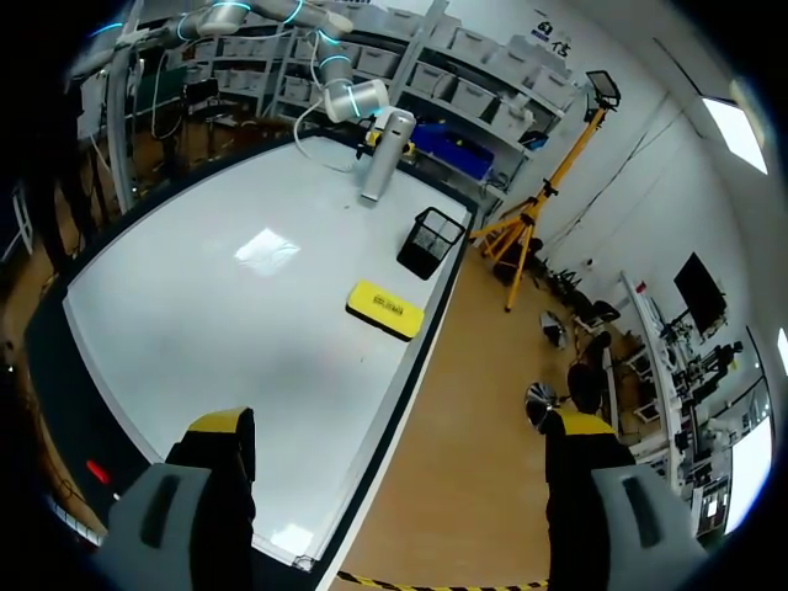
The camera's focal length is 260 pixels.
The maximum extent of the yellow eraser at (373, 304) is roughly 11 cm.
